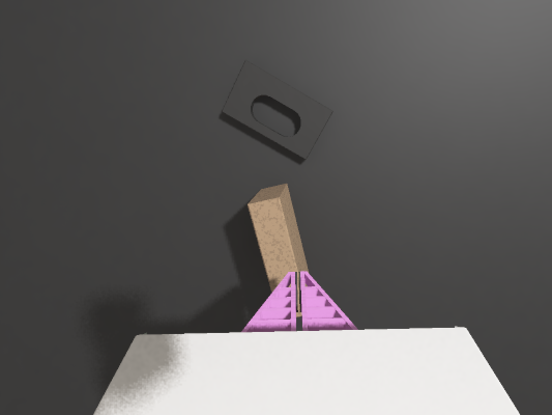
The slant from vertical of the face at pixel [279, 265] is 90 deg.
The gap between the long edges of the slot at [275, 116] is 0.017 m.
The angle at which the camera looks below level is 75 deg.
